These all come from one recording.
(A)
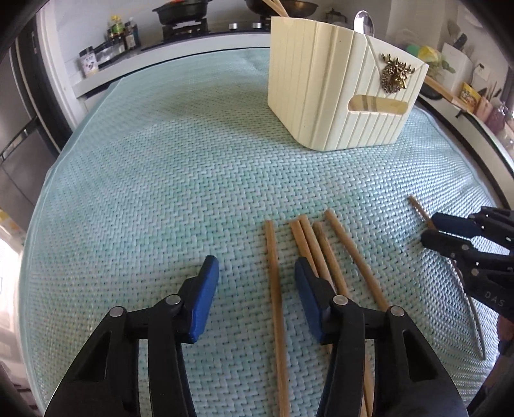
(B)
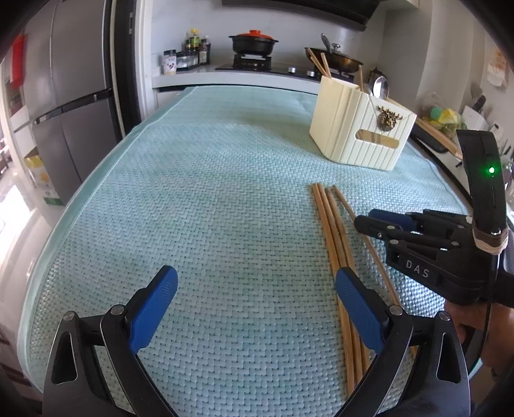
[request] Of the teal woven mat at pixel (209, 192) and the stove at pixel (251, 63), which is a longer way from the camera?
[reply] the stove
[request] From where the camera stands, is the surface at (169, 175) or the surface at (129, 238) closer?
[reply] the surface at (129, 238)
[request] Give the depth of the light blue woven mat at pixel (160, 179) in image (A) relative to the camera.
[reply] 0.166 m
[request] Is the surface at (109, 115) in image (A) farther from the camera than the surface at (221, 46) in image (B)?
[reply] no
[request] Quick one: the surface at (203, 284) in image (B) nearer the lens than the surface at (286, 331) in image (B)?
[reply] no
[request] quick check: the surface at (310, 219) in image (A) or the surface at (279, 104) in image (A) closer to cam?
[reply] the surface at (310, 219) in image (A)
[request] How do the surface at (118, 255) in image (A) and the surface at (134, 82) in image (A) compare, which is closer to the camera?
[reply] the surface at (118, 255) in image (A)
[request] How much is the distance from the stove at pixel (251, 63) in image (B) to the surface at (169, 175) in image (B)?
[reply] 0.846 m
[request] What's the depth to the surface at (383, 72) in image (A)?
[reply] 0.111 m
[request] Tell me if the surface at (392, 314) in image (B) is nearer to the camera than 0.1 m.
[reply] yes
